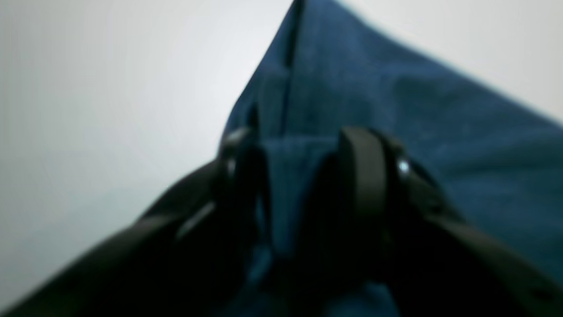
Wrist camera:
1. i need the depth for pixel column 548, row 92
Judging by eye, pixel column 548, row 92 is 200 millimetres from the camera.
2. How far from the camera would you say pixel column 69, row 216 is?
Along the camera's viewing axis, pixel column 69, row 216 is 138 millimetres out.
3. Taking 140 millimetres as the threshold, is pixel column 561, row 107 beyond it from the camera? True or false?
true
4. From where this photo was taken, how far away is pixel column 488, row 60?
Pixel column 488, row 60 appears at a camera distance of 201 millimetres.
5. What's the depth to pixel column 22, row 146?
The camera is separated from pixel column 22, row 146 by 144 millimetres.
6. How far away does pixel column 123, row 206 sit from the point where this was shot?
The camera depth at pixel column 123, row 206 is 142 millimetres.
